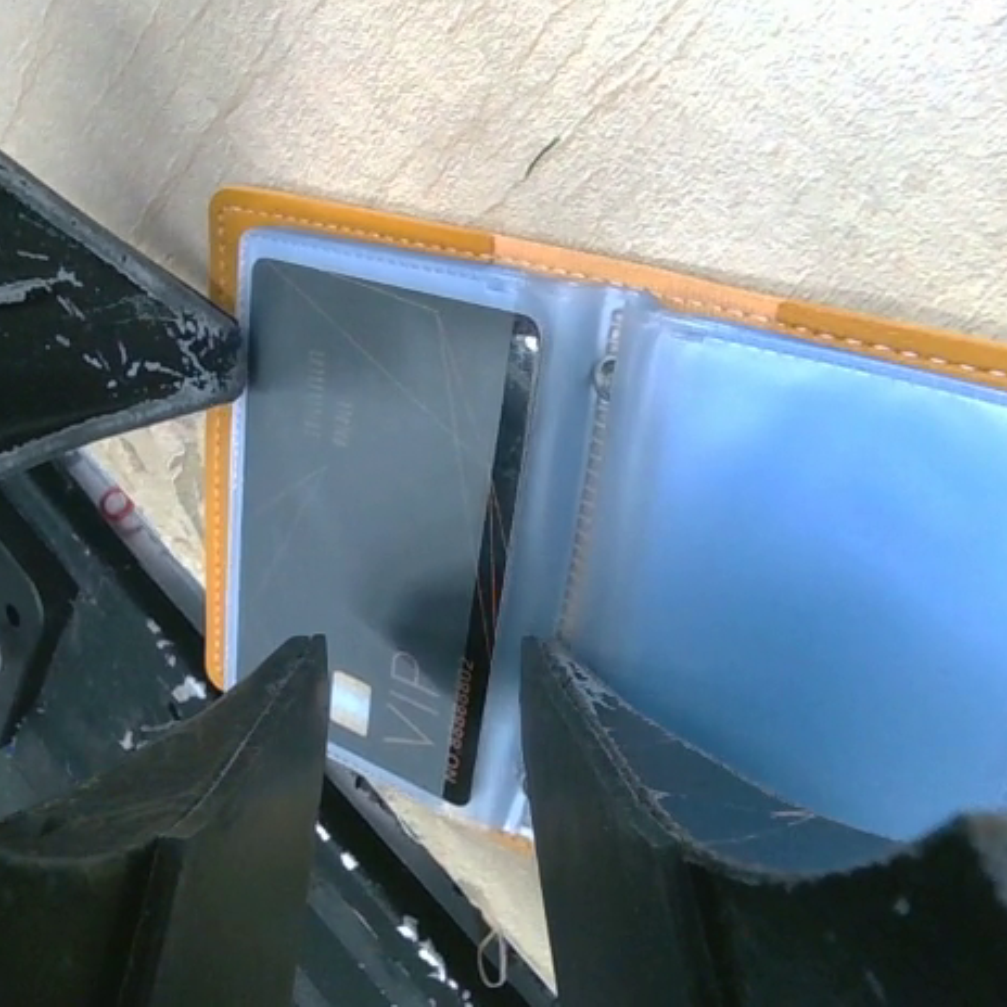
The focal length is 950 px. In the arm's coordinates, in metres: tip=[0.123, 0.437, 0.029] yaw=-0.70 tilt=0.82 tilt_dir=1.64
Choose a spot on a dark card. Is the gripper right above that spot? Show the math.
Dark card: at (385, 508)
Spot straight below the gripper: (443, 653)
Offset right in the image ≈ -0.011 m
Offset up in the image ≈ 0.022 m
Image right, in the arm's axes = (cos(yaw), sin(yaw)) = (cos(-0.70), sin(-0.70)) = (0.765, -0.644)
Image up, in the arm's axes = (-sin(yaw), cos(yaw)) = (0.644, 0.765)
Move = offset right × image right + offset up × image up = -0.011 × (0.765, -0.644) + 0.022 × (0.644, 0.765) = (0.006, 0.024) m
Goal = tip + move = (0.123, 0.437) + (0.006, 0.024) = (0.129, 0.461) m
Length of the move = √(0.006² + 0.024²) = 0.025 m
Lined up (within 0.02 m)? 0.025 ≥ 0.02, so no
